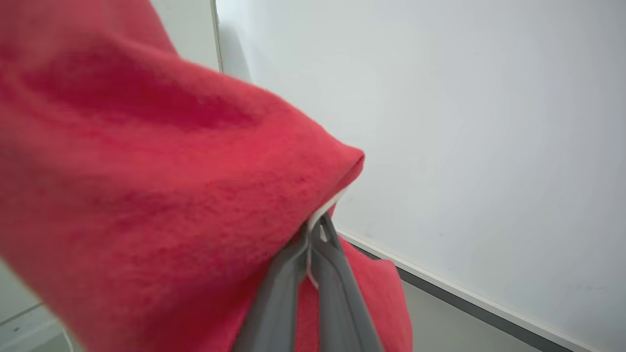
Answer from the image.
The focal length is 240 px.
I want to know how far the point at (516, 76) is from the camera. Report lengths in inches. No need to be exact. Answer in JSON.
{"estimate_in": 16}

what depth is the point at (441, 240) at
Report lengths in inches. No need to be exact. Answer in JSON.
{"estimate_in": 24}

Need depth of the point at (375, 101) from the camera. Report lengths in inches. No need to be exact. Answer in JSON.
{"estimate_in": 23}

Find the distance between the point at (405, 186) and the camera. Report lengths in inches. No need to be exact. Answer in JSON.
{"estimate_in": 25}

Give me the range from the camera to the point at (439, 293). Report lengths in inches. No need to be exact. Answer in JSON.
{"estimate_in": 26}

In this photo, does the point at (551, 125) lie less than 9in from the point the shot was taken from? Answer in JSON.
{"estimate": false}

